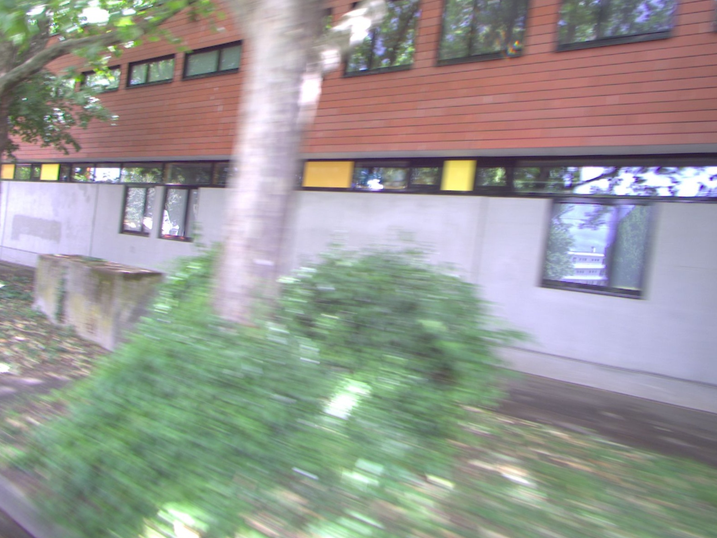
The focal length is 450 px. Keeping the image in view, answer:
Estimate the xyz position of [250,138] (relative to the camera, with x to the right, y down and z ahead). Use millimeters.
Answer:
(-799, -918, 3291)

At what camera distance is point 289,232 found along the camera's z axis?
338 cm

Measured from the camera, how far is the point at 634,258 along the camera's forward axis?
7734mm

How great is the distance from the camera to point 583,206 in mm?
8142

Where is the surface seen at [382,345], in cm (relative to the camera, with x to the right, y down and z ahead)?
(20, 63, 385)

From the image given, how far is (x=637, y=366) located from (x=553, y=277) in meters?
1.86

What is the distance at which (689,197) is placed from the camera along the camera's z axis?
841cm

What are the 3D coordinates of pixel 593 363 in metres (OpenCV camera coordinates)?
(3.94, 1.53, 7.77)

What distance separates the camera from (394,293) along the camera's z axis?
3957 mm

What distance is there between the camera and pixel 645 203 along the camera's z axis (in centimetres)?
770

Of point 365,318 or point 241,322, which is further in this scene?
point 365,318

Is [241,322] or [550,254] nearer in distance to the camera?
[241,322]

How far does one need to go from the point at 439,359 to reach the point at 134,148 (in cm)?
1270

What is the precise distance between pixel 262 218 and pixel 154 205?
38.7 feet

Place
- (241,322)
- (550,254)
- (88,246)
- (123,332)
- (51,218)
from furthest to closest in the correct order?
1. (51,218)
2. (88,246)
3. (550,254)
4. (123,332)
5. (241,322)

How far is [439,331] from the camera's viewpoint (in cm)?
326

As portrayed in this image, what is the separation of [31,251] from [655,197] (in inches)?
790

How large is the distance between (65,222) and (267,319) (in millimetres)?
16238

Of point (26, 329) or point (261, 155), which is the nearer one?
point (261, 155)

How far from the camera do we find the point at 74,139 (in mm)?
12168

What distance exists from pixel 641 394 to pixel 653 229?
2552mm

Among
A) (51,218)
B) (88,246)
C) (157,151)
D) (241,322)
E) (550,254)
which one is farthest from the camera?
(51,218)

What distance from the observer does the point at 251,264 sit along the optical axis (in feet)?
10.7
